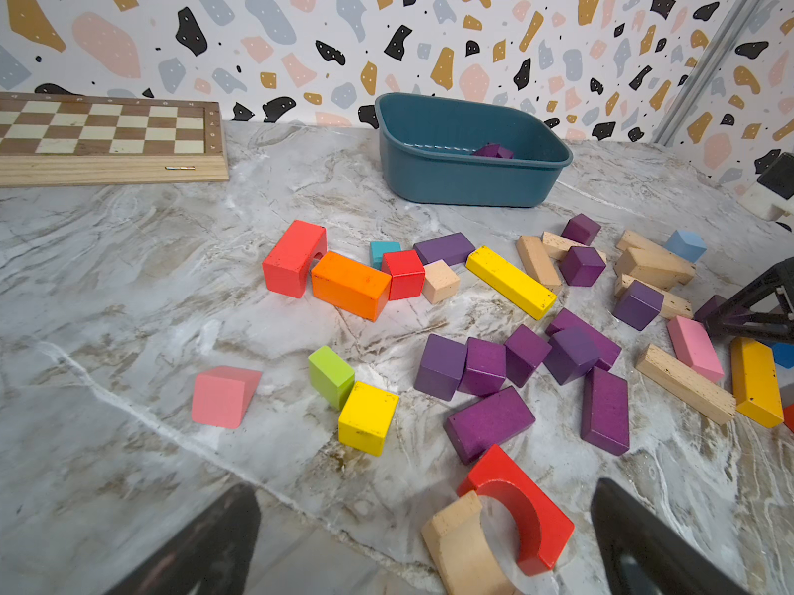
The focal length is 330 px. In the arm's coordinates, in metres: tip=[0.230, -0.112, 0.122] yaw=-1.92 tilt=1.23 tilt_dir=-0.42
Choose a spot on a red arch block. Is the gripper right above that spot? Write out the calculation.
Red arch block: pixel (498, 480)
Where the gripper would land: (384, 564)
Offset right in the picture ~ 0.058 m
Offset up in the picture ~ 0.034 m
Picture right, in the arm's axes = (cos(yaw), sin(yaw)) = (cos(-1.92), sin(-1.92)) = (-0.342, -0.940)
Picture up, in the arm's axes = (-sin(yaw), cos(yaw)) = (0.940, -0.342)
Move = offset right * picture right + offset up * picture up = 0.058 * (-0.342, -0.940) + 0.034 * (0.940, -0.342) = (0.012, -0.066) m
Goal = tip + move = (0.230, -0.112) + (0.012, -0.066) = (0.242, -0.178) m
Distance to move = sqrt(0.012**2 + (-0.066)**2) = 0.067 m
Lined up (within 0.02 m)? 0.067 >= 0.02, so no
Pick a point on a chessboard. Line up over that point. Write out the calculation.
Chessboard: pixel (29, 139)
Where the gripper would land: (384, 564)
Offset right in the picture ~ -0.332 m
Offset up in the picture ~ 0.268 m
Picture right, in the arm's axes = (cos(yaw), sin(yaw)) = (cos(-1.92), sin(-1.92)) = (-0.342, -0.940)
Picture up, in the arm's axes = (-sin(yaw), cos(yaw)) = (0.940, -0.342)
Move = offset right * picture right + offset up * picture up = -0.332 * (-0.342, -0.940) + 0.268 * (0.940, -0.342) = (0.365, 0.220) m
Goal = tip + move = (0.230, -0.112) + (0.365, 0.220) = (0.595, 0.108) m
Distance to move = sqrt(0.365**2 + 0.220**2) = 0.426 m
Lined up before the move (within 0.02 m)? 0.426 >= 0.02, so no
